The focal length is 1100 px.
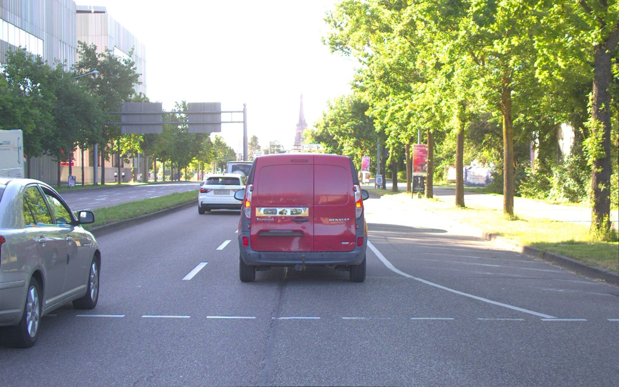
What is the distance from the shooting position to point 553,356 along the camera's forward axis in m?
9.59

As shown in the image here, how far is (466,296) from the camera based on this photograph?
14.1 meters

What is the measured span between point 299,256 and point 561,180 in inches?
1425

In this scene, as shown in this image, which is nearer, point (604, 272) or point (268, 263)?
point (268, 263)

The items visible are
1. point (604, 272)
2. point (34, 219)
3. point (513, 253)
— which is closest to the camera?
point (34, 219)

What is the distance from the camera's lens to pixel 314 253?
1420 cm

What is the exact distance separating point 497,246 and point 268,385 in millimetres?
16679

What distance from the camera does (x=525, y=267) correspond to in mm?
18544

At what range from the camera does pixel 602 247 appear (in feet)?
67.5

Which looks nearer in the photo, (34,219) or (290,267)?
(34,219)

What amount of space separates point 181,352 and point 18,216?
198cm

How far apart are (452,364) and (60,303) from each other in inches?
146

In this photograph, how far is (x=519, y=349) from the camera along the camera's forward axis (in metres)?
10.0

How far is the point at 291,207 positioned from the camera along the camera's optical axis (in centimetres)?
1431

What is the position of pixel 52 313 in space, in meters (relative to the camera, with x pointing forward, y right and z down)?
(9.86, -2.28, 1.10)

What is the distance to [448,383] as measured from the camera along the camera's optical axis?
8.31m

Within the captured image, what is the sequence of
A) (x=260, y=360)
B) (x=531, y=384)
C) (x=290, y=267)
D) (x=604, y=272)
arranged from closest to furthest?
(x=531, y=384) < (x=260, y=360) < (x=290, y=267) < (x=604, y=272)

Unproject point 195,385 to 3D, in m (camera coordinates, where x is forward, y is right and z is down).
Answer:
(8.19, -0.83, 1.44)

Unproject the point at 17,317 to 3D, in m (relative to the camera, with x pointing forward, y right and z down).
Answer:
(8.79, -2.31, 1.01)

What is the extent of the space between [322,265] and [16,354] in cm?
604

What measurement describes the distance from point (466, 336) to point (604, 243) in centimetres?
1139

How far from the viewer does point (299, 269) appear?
14.2 meters

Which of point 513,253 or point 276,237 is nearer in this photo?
point 276,237
